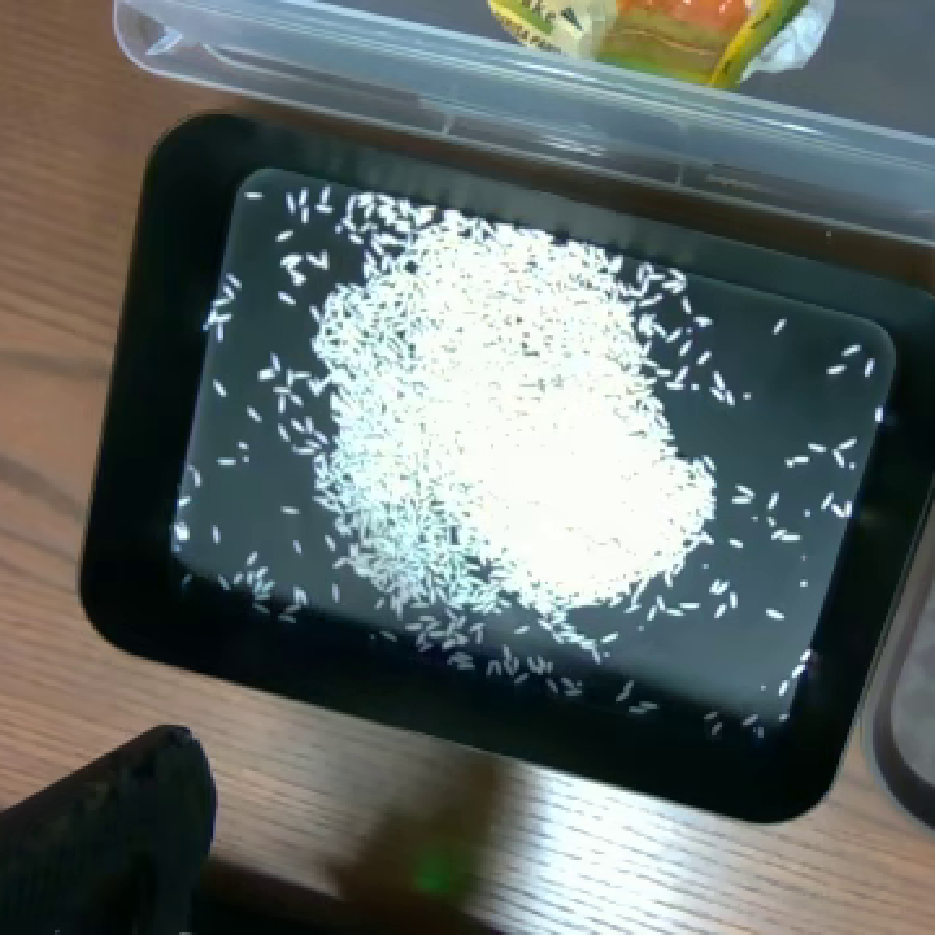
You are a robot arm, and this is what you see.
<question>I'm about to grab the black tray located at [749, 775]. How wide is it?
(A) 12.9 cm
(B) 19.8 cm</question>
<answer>B</answer>
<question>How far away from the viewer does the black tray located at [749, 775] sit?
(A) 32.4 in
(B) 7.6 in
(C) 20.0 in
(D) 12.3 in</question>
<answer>D</answer>
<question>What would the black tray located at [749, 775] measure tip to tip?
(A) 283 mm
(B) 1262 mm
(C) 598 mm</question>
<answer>A</answer>
